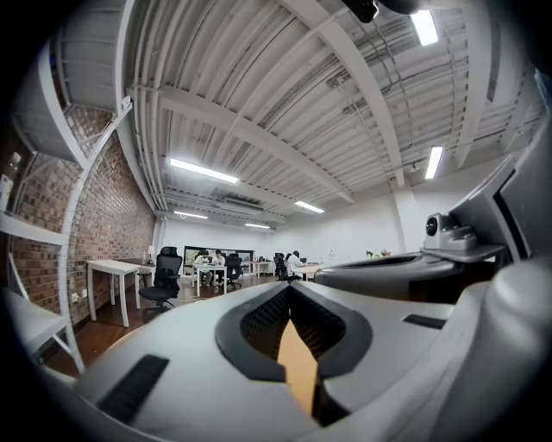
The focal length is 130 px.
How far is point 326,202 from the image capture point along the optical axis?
441.2cm

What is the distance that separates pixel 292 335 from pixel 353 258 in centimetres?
377.9

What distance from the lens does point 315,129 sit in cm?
176.7

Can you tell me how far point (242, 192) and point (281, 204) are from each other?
122.2cm

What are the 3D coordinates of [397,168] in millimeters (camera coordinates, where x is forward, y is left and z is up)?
(2052, -2334, 1012)

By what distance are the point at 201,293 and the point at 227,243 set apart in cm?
205.2

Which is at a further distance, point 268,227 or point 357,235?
point 268,227

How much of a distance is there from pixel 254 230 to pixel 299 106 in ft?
15.575

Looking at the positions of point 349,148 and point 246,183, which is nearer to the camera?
point 349,148

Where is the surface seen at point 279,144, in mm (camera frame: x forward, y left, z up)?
(1897, 47, 1166)

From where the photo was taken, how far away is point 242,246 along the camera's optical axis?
458.9cm

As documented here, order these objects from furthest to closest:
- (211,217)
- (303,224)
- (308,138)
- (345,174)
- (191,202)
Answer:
(303,224), (211,217), (191,202), (345,174), (308,138)

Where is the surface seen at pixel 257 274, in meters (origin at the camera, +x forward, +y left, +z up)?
(4.738, 0.977, -2.159)

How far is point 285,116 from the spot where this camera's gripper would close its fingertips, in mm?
2068

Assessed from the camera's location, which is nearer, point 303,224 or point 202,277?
point 202,277

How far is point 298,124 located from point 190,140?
5.904 feet

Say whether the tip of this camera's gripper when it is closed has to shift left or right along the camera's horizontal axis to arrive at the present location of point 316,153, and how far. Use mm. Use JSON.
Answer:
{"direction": "right", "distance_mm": 636}

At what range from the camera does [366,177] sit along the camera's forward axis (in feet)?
9.737

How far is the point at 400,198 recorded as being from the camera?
9.120 ft

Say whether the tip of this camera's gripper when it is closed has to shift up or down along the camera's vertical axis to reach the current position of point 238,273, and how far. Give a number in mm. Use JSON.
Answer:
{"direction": "down", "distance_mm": 1660}

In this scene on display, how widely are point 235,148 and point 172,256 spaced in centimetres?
210.0

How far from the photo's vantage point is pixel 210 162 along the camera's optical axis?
2330 millimetres

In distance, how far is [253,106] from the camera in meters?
1.378

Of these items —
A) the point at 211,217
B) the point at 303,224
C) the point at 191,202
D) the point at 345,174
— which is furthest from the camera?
the point at 303,224

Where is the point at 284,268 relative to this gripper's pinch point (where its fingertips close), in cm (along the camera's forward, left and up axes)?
(317.8, -2.9, -125.8)

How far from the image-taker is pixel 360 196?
370.2cm

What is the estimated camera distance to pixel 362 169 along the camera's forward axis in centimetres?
268.5
